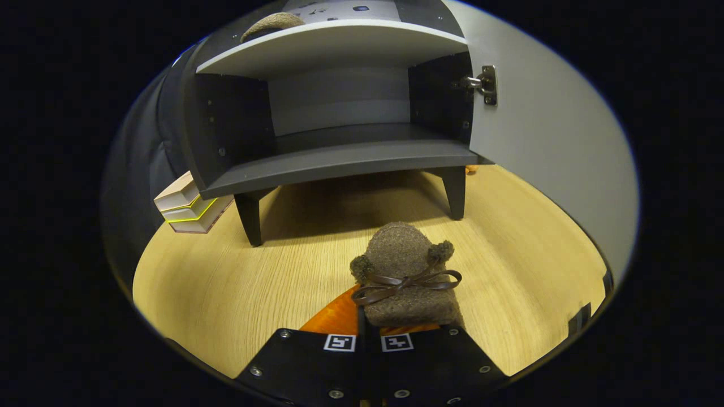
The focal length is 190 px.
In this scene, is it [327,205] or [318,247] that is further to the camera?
[327,205]

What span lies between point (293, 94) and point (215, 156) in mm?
272

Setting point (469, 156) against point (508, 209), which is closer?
point (469, 156)

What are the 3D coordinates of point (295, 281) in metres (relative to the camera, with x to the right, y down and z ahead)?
(-0.085, 0.095, 0.193)

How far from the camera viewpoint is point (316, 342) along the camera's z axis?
60 mm

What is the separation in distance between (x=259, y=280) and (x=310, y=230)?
0.372 ft

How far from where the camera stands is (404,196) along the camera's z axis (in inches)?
12.84

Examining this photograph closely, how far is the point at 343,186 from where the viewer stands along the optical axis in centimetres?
37.0

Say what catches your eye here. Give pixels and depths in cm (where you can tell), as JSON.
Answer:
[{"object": "light wood desk", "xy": [227, 293], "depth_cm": 16.5}, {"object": "shoe cabinet", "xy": [339, 152], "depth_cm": 19.5}, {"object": "brown fuzzy shoe", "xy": [409, 272]}]

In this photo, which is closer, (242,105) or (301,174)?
(301,174)

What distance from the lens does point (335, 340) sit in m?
0.06

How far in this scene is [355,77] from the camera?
1.020 feet

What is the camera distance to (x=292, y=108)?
0.33 m

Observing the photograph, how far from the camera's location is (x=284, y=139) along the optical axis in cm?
30.6

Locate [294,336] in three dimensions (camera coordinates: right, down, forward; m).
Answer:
(-0.034, 0.068, 0.062)

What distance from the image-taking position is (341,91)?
330mm

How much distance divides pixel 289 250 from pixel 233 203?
0.24 metres

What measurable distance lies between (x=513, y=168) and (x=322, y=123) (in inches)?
15.28
